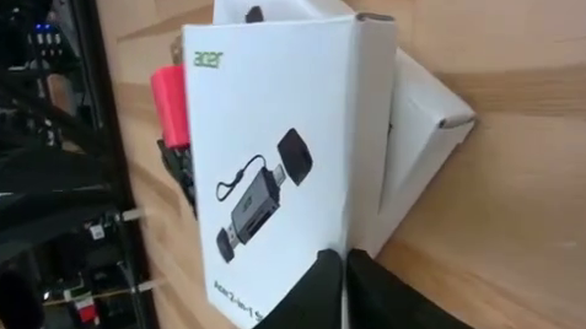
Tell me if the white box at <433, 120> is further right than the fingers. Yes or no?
yes
